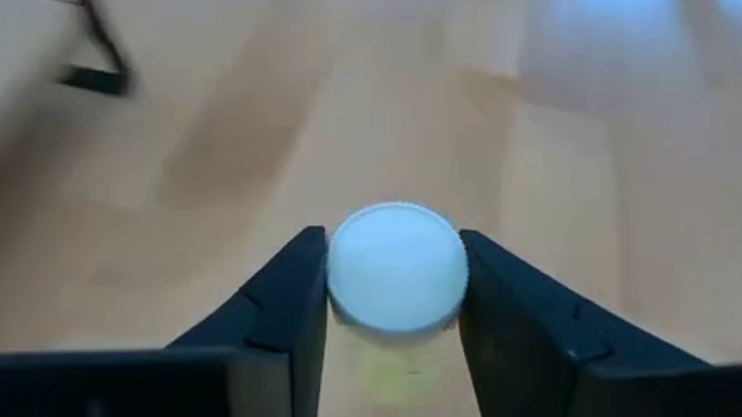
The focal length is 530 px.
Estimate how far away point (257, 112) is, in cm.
24.6
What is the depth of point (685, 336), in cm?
18.5
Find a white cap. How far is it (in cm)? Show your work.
Position in the image: (399, 270)
Edges: (397, 203), (397, 334)
Span in pixels = 334 - 203 = 131 px
Actual span ≈ 2.4 cm
Depth = focal length × actual span / span in pixels = 530 × 2.4 / 131 = 9.7 cm
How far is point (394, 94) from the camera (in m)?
0.26
